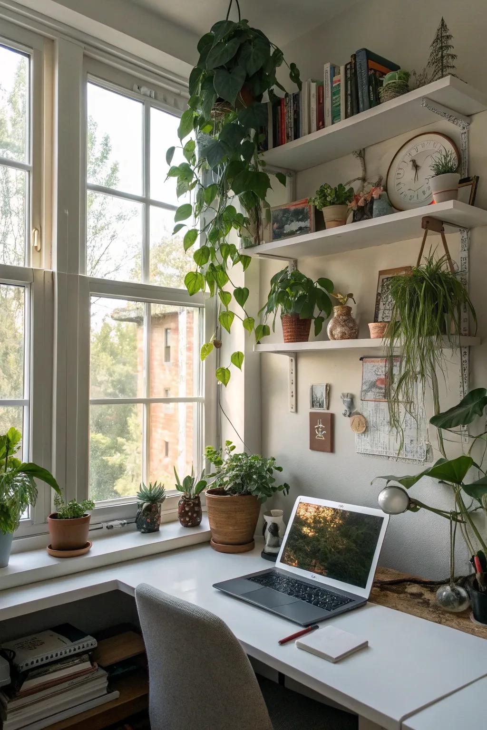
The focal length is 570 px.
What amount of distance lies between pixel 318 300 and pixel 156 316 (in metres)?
0.67

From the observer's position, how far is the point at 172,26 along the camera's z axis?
2.21 metres

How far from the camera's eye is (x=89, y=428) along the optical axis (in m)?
2.08

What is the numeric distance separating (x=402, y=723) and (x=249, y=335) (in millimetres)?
1573

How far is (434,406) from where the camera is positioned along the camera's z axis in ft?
5.75

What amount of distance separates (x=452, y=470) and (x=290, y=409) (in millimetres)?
849

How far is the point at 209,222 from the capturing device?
2.45m

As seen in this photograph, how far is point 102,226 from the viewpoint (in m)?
2.15

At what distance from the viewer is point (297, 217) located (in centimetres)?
207

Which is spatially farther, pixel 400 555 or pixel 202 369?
pixel 202 369

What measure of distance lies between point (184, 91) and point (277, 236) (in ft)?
2.63

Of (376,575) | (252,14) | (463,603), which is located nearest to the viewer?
(463,603)

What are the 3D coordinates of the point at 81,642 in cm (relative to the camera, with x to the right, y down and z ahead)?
(-49, 84, 173)

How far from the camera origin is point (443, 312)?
160 centimetres

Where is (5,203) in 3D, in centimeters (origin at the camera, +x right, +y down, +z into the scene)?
(-80, -55, 192)

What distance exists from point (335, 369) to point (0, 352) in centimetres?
117

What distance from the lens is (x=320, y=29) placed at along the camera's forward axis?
2.23 meters

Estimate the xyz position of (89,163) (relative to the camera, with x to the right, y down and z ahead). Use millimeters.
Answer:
(-573, -753, 2129)

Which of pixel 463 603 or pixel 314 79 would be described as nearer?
pixel 463 603

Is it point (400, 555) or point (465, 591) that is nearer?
point (465, 591)

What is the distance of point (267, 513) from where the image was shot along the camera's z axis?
2.19m

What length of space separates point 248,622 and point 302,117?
5.47 feet

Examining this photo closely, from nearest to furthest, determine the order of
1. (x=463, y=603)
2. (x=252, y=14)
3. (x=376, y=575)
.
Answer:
(x=463, y=603)
(x=376, y=575)
(x=252, y=14)
